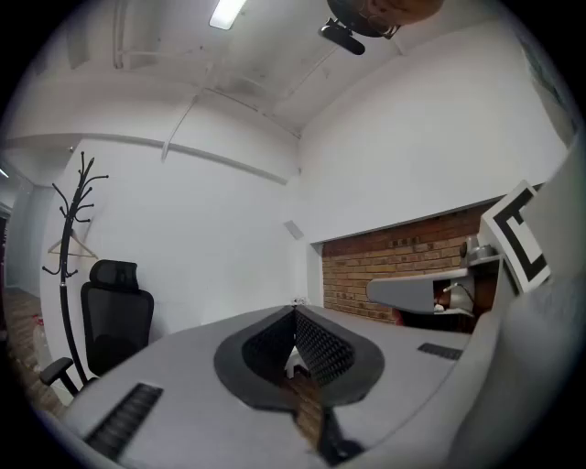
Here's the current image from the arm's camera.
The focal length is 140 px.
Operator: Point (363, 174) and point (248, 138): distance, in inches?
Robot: Approx. 54.2 inches.
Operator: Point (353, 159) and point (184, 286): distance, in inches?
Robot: Approx. 71.9 inches.
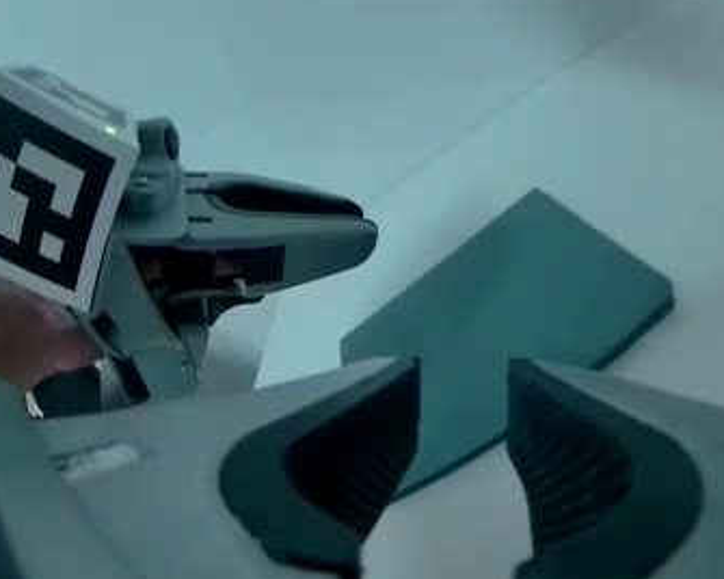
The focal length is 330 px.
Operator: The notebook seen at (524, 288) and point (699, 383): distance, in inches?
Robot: Approx. 4.8 inches.
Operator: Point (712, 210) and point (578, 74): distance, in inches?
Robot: Approx. 12.3 inches.
